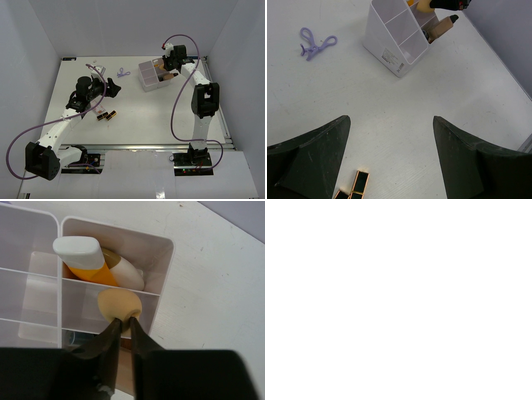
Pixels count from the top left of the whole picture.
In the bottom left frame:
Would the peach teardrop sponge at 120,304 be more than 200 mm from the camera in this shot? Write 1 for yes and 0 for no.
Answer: 0
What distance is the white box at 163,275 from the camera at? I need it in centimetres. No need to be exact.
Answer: 15
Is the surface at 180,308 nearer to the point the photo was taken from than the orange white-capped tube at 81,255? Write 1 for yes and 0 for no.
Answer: 0
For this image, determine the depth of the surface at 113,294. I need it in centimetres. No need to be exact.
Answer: 15
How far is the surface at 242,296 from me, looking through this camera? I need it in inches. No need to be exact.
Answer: 11
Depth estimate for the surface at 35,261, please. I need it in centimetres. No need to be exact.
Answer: 25
